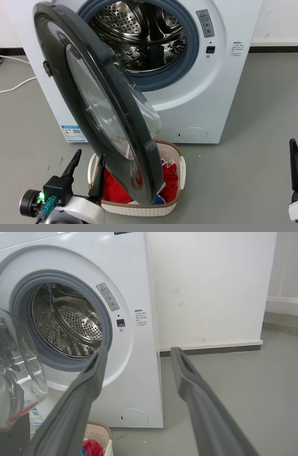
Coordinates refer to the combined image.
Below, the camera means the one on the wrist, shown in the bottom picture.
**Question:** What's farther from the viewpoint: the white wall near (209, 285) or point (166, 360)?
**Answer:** Point (166, 360)

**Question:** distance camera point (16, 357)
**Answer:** 337 mm

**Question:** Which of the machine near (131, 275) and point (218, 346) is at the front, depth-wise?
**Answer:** The machine near (131, 275)

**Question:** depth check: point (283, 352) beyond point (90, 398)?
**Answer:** Yes

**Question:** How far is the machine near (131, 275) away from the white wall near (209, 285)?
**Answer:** 714 mm

